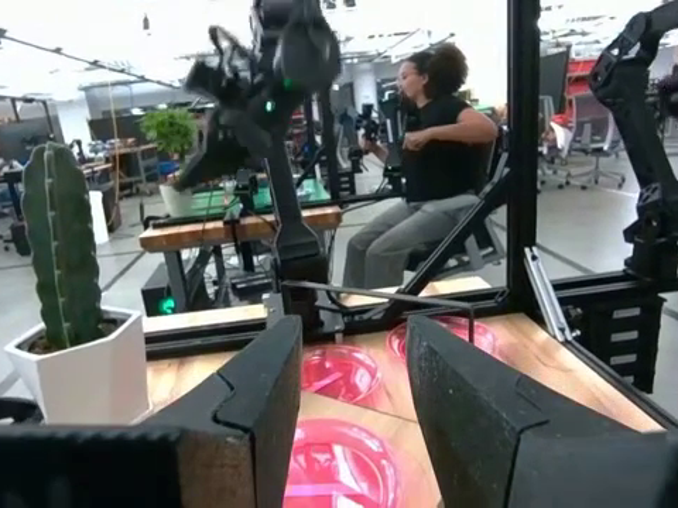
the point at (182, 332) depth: 78.7 cm
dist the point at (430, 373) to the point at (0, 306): 432.8 cm
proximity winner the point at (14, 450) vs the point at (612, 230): the point at (14, 450)
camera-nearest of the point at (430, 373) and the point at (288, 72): the point at (430, 373)
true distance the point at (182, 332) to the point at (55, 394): 31.2 cm
